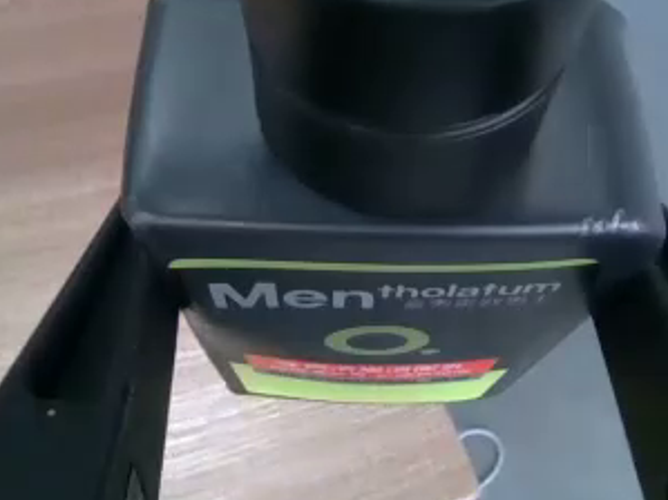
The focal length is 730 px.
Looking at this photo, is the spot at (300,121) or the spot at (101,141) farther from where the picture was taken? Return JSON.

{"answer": "spot at (101,141)"}

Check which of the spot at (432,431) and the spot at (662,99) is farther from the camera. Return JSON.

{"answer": "spot at (662,99)"}

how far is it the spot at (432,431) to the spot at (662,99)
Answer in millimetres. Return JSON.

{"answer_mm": 1279}

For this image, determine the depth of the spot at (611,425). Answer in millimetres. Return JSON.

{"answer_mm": 1114}

